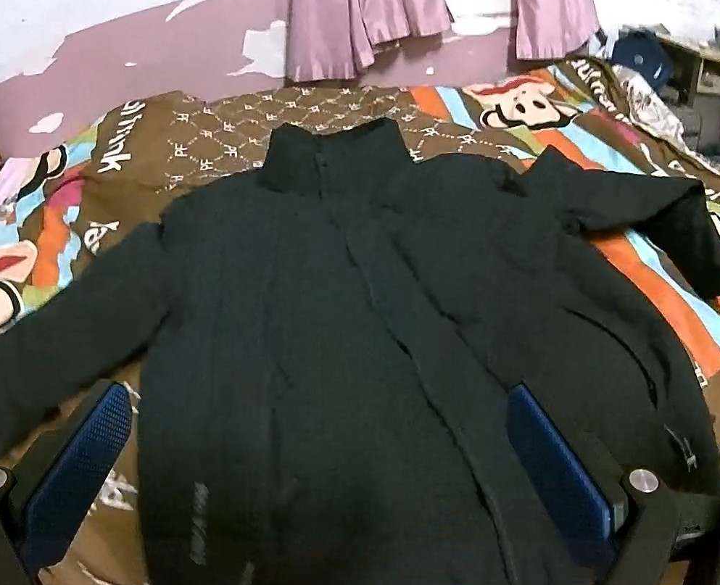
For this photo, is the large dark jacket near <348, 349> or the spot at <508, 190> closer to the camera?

large dark jacket near <348, 349>

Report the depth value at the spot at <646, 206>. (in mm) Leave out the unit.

530

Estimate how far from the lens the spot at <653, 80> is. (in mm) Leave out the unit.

1008

